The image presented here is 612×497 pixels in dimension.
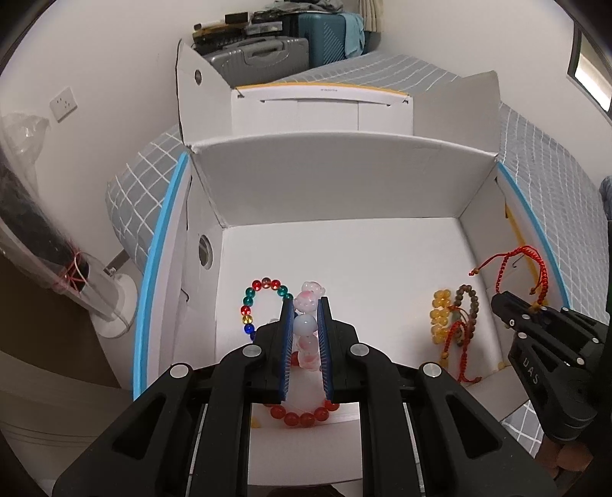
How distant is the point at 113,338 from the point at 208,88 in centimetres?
101.0

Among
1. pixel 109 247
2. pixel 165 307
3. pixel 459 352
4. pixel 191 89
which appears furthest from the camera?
pixel 109 247

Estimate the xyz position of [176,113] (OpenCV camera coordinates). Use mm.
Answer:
(-499, -538, 706)

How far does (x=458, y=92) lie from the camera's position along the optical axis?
23.3 centimetres

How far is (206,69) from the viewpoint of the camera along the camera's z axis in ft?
0.67

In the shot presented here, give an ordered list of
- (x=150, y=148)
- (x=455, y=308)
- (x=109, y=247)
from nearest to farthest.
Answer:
(x=455, y=308), (x=150, y=148), (x=109, y=247)

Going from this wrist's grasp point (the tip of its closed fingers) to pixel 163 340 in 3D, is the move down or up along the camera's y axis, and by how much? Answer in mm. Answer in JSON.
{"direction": "down", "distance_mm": 20}

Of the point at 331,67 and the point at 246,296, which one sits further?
the point at 331,67

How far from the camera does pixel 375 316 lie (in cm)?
22.4

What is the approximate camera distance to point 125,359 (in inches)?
26.09

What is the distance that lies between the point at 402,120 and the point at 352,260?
0.32 meters

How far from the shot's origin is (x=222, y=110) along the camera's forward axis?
0.958 ft

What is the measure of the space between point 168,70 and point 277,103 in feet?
2.06

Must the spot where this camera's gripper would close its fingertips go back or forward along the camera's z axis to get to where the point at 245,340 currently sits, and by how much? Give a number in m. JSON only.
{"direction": "forward", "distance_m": 0.080}

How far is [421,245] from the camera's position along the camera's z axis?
10.50 inches

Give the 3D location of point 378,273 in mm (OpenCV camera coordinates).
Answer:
(81, 25, 248)

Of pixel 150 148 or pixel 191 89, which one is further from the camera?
pixel 150 148

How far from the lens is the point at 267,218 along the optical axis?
0.879 ft

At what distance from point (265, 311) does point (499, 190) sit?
29.8 centimetres

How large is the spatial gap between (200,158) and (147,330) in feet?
0.49

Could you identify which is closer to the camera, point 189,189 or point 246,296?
point 189,189

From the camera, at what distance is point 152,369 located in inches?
3.91

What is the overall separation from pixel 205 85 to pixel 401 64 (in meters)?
0.99

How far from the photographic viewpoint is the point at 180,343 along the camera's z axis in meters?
0.14

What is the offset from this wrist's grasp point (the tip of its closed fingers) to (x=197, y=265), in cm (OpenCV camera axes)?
(-9.4, -2.2, 6.3)

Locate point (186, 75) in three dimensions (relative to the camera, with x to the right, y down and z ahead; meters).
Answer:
(-0.113, -0.169, 0.157)

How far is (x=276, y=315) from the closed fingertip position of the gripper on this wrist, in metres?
0.10
